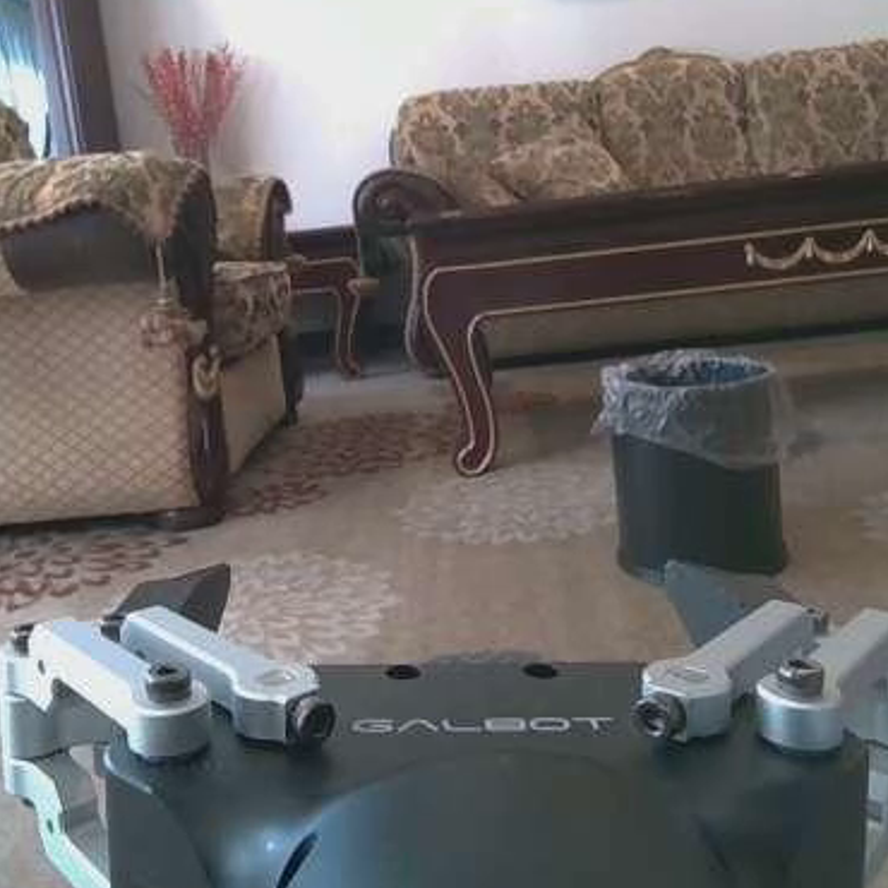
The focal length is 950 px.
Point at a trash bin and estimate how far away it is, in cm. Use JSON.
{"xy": [699, 423], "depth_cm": 114.7}
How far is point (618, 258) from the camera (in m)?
1.759
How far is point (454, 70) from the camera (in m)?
3.722
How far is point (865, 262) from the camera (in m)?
1.679
